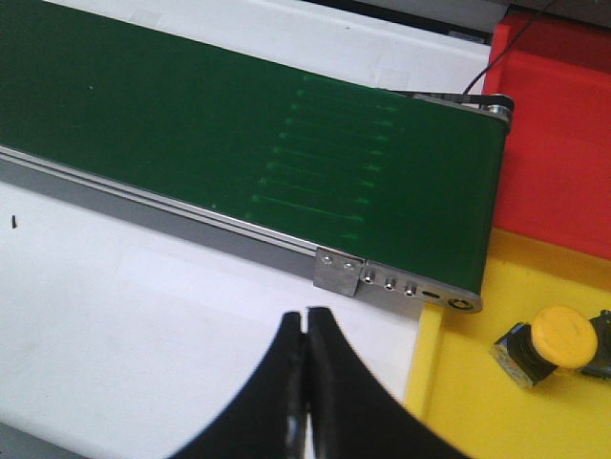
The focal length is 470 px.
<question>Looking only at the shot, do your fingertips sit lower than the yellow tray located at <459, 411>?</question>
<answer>No.</answer>
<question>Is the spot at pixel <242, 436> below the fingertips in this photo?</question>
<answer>Yes.</answer>
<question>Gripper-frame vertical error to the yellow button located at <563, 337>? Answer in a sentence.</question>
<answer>Move the gripper 97 mm down.</answer>
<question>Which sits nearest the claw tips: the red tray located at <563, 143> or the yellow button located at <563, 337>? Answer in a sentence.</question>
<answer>Closer one's the yellow button.</answer>
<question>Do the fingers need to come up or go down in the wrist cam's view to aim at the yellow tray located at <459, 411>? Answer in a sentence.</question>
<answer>It's down.</answer>
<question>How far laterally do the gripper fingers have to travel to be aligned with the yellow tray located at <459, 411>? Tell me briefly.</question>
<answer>Just about 108 mm to the right.</answer>
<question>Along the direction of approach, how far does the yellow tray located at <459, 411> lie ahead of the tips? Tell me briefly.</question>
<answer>171 mm ahead.</answer>
